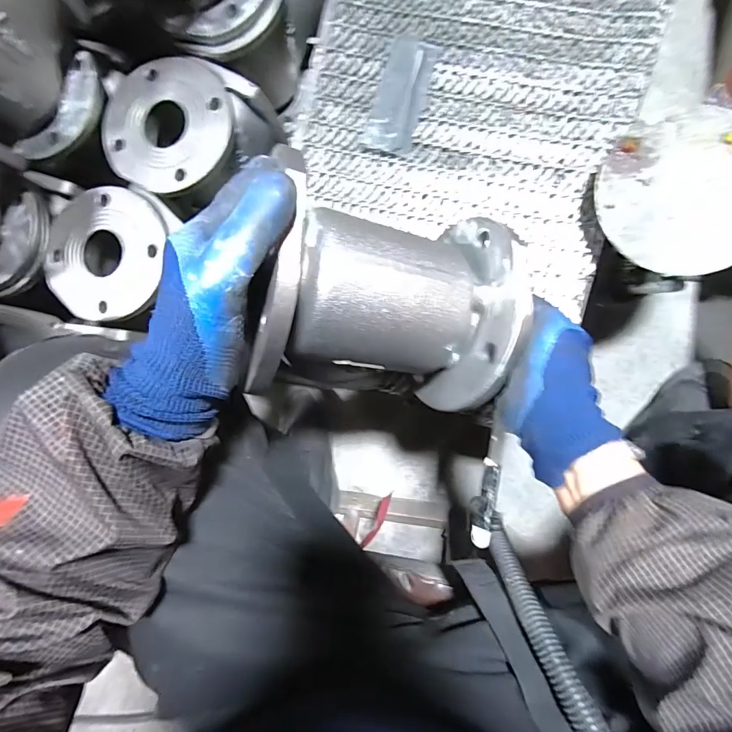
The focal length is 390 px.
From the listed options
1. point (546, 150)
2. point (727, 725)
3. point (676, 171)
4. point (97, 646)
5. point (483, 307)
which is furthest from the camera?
point (546, 150)

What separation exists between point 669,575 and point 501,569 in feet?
0.481

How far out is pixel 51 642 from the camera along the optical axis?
0.646 ft

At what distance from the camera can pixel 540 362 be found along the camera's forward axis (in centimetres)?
27.5

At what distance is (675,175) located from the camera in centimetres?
39.0

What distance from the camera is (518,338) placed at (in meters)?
0.294

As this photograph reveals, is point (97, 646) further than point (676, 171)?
No

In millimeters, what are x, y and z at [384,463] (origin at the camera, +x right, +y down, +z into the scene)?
(33, 169, 675)

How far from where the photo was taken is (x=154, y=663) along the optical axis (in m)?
0.274

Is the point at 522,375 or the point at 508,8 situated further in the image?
the point at 508,8

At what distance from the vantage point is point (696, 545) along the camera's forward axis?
0.731ft

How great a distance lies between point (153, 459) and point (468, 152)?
461 mm

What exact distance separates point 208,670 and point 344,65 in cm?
62.0

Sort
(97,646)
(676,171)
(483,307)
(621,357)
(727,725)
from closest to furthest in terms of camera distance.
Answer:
(727,725) < (97,646) < (483,307) < (676,171) < (621,357)

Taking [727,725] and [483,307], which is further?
[483,307]

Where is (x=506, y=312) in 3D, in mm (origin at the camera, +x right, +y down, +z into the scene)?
(110, -42, 308)

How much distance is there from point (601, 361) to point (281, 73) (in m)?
0.672

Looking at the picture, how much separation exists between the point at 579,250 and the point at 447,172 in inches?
6.97

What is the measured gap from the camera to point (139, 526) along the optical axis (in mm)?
216

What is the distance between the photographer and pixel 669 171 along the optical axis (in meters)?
0.390

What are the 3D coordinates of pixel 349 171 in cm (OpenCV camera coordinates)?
(-2.1, -23.9, 48.1)

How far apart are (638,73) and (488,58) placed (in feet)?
0.537

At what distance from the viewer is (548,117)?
0.449 metres
